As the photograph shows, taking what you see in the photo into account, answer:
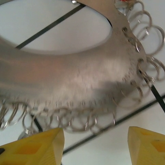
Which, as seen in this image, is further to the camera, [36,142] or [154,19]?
[154,19]

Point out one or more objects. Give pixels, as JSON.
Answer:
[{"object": "keyring", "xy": [68, 75]}]

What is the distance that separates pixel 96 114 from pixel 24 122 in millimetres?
65

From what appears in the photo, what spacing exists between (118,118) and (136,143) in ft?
0.13

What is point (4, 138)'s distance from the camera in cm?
12.8

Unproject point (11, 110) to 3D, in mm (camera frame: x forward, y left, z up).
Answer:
(127, 64, -25)

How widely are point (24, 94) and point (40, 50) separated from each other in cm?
4.2

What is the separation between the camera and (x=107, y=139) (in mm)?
111

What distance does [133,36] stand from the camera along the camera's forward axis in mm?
109

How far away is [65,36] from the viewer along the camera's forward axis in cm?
12.0

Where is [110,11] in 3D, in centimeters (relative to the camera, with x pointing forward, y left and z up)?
(11.3, -2.4, 6.0)

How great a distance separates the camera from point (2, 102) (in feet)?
0.42

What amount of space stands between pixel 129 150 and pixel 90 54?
0.08 metres

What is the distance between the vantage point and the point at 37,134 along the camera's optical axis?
8.0 cm

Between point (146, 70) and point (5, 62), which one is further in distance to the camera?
point (5, 62)

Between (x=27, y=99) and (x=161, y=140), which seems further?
(x=27, y=99)

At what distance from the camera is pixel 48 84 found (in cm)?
12.1

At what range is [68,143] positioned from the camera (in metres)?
0.12
